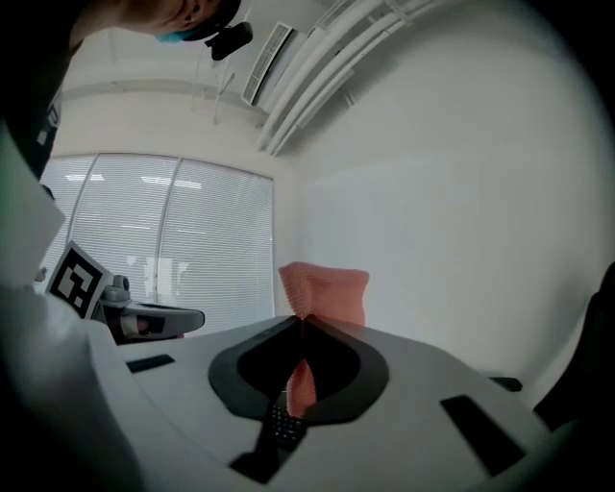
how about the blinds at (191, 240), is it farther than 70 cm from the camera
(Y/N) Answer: Y
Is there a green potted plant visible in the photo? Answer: No, there is no green potted plant visible.
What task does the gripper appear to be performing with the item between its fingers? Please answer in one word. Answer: Holding
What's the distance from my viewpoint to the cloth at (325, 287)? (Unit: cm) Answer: 11.4 cm
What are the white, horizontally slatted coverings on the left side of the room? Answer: Window blinds
